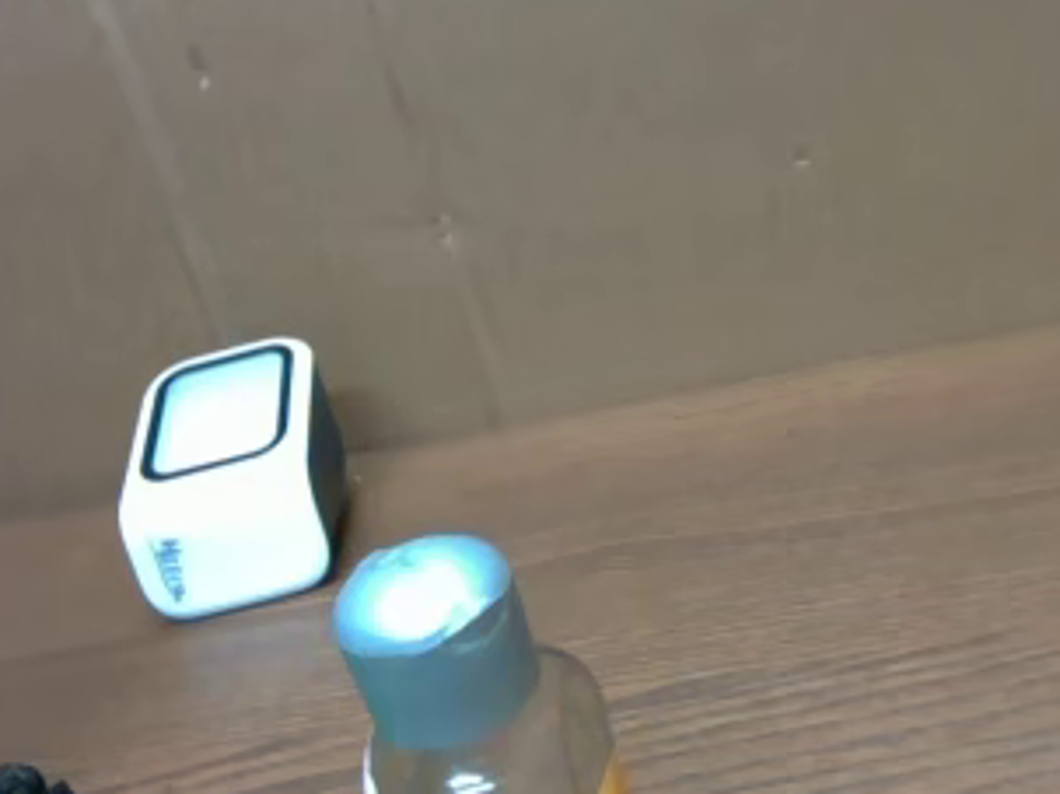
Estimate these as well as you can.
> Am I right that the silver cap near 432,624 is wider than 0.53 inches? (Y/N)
Y
